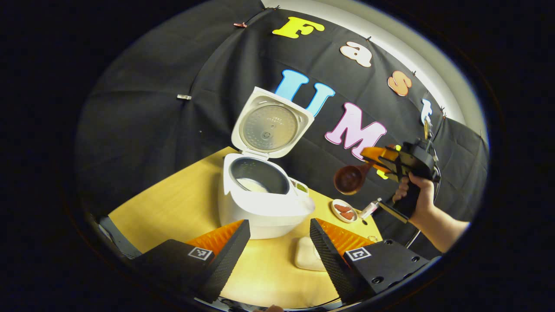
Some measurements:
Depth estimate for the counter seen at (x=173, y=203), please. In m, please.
around 0.313 m
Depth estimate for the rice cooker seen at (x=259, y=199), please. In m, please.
around 0.275 m
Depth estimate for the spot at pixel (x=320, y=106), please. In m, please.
around 0.718 m
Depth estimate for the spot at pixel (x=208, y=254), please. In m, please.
around 0.064 m
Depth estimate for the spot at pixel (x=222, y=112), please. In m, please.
around 0.770 m
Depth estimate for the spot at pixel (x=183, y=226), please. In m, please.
around 0.267 m
